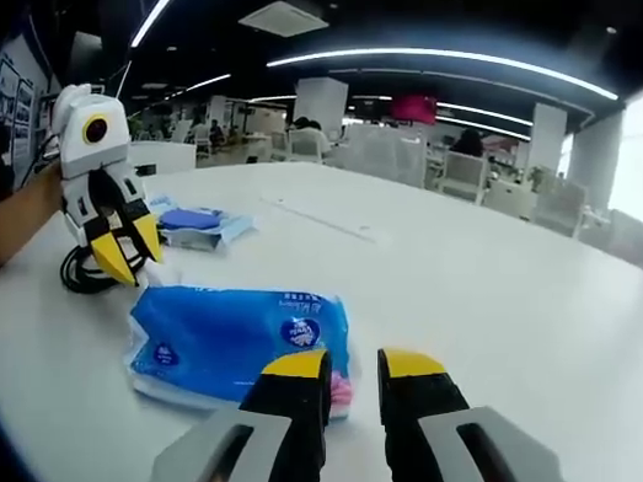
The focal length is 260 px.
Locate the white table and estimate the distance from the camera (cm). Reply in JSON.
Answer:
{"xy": [523, 304], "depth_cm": 24.9}

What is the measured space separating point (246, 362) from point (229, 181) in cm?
65.4

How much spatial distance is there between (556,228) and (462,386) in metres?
2.38

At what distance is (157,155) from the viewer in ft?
6.00

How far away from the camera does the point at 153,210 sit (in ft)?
1.21

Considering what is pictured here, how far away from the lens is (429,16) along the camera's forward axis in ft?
7.00

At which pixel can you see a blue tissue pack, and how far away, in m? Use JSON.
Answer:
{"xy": [242, 347], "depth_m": 0.131}

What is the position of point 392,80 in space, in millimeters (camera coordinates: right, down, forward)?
(1353, -3229, 4405)

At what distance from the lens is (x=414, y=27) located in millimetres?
2486

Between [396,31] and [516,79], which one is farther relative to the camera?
[516,79]

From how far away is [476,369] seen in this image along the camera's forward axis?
165 millimetres

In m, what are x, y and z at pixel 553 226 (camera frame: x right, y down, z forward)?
(1.982, -0.109, 1.592)

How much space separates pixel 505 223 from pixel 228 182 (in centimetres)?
79.8

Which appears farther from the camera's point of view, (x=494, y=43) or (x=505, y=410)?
(x=494, y=43)

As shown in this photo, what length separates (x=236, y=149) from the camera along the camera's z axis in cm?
487.5

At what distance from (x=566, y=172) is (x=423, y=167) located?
4.75 m

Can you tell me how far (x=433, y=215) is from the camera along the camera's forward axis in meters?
0.58

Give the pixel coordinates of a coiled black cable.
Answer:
(82, 274)

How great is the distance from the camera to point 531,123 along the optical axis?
11.843 ft

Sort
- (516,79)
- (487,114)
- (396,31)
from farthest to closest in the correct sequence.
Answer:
1. (487,114)
2. (516,79)
3. (396,31)
